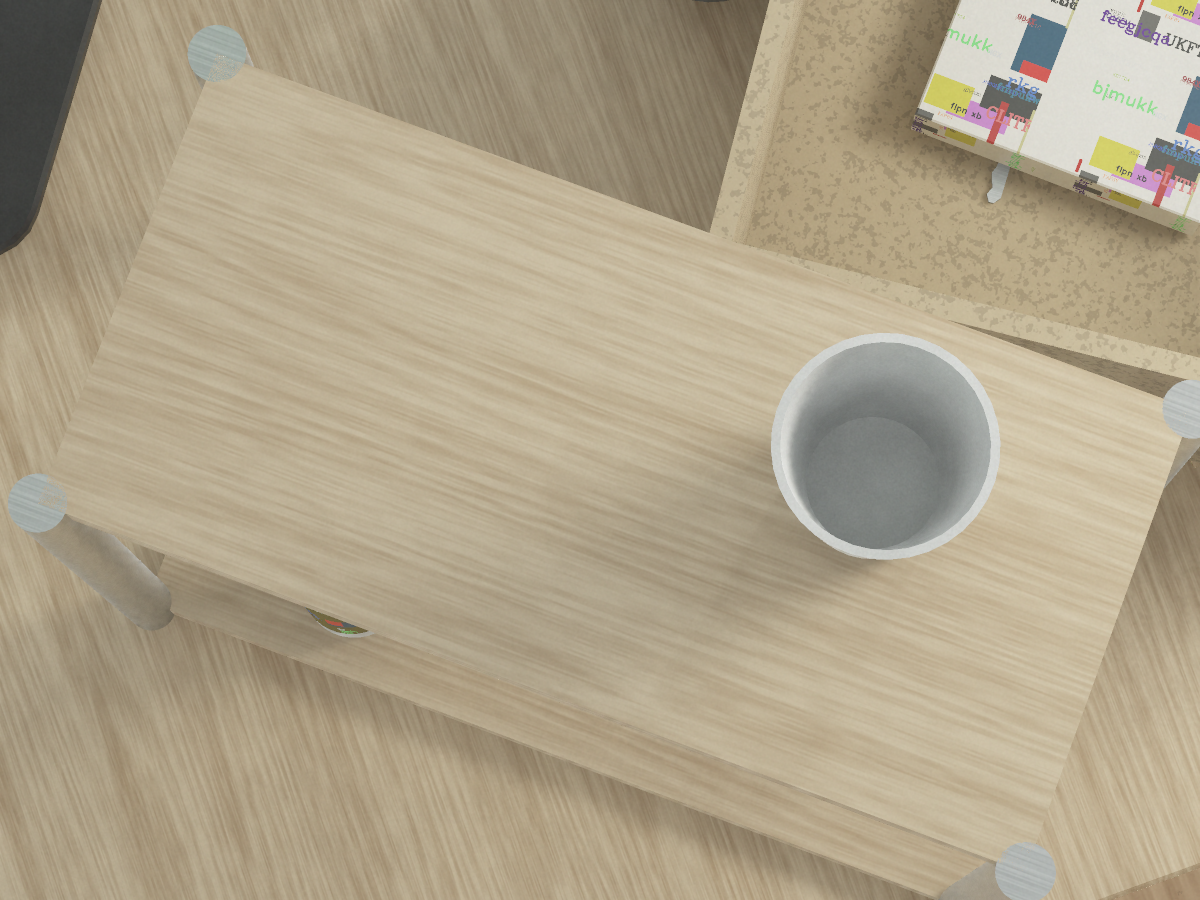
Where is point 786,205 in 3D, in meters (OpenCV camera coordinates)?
(0.078, -0.102, 1.721)

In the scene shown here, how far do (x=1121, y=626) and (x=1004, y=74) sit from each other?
233 millimetres

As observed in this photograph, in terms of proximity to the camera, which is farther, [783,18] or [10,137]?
[10,137]

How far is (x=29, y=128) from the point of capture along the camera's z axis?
5.657ft

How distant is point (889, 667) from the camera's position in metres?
1.38

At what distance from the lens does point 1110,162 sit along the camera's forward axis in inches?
66.51

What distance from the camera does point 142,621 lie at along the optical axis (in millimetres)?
1668

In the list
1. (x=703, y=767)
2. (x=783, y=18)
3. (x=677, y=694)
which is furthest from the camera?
(x=703, y=767)

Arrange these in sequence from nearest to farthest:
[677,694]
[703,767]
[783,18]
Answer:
[677,694] < [783,18] < [703,767]

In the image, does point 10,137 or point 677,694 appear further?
point 10,137

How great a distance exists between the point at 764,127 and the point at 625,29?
0.17m

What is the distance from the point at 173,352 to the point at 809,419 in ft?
0.73

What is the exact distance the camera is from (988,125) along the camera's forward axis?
1.69 meters

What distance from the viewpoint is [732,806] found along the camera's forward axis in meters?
1.67

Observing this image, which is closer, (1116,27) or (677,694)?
(677,694)

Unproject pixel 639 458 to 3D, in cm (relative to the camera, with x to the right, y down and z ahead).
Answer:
(1.3, 0.3, 139.3)

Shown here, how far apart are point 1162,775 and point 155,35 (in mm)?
524

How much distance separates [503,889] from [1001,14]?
415 millimetres

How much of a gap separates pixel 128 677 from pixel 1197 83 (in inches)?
19.88

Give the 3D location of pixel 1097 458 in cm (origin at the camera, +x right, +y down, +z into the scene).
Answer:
(16.8, 0.3, 139.1)

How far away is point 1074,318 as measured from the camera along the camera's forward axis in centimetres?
171.2

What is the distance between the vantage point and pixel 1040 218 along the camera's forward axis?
171.8 centimetres

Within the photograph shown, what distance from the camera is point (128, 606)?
1.61m
